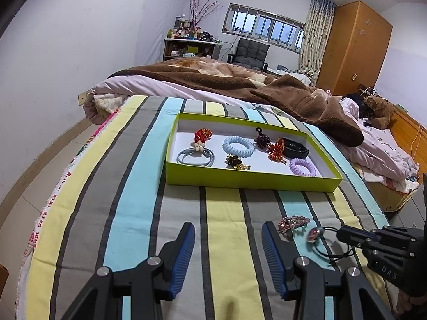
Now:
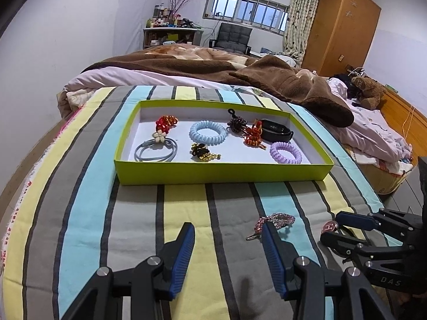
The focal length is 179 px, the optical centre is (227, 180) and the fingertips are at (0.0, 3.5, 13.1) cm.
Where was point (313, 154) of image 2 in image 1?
[326, 170]
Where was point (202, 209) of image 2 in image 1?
[237, 208]
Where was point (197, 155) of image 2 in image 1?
[231, 164]
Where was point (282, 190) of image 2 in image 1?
[299, 198]
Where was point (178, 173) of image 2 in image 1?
[217, 177]
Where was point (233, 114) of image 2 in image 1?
[260, 132]
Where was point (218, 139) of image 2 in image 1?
[248, 153]
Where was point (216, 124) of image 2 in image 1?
[245, 139]
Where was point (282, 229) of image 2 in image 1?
[300, 228]
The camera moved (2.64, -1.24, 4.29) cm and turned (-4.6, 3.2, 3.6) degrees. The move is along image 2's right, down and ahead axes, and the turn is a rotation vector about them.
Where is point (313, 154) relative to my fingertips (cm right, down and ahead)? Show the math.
Same point in image 1: (326, 170)
Lens distortion: too large to triangulate
Depth ≈ 26.8 cm
Right of the camera ≈ 14.3 cm
Down from the camera ≈ -4.4 cm
Offset = (right, down, depth) - fingertips = (14.3, -4.4, 26.8) - (0.0, 3.5, 13.1) = (14.3, -7.9, 13.7) cm
Between the fingers? no
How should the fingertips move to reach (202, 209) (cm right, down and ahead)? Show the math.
Same point in image 1: (237, 208)
Lens distortion: small
Without the rotation = (237, 208) rotated by (4.6, -3.2, -3.6) degrees = (228, 193)
Disparity in x = 228 - 202 = 26 px
Pixels from centre = 228 - 227 = 1 px
Depth = (focal length * move right - pixels from centre * move ahead) / disparity = (179 * 2.64 - 1 * 4.29) / 26 = (472.56 - 4.29) / 26 = 468.27 / 26 = 18.0 cm
Right of the camera = (x - centre x) * depth / focal length = (202 - 227) * 18.0 / 179 = -2.5 cm
Down from the camera = (y - centre y) * depth / focal length = (209 - 180) * 18.0 / 179 = 2.9 cm
Offset = (right, down, depth) - fingertips = (-2.5, 2.9, 18.0) - (0.0, 3.5, 13.1) = (-2.5, -0.6, 4.9) cm
Between the fingers? no
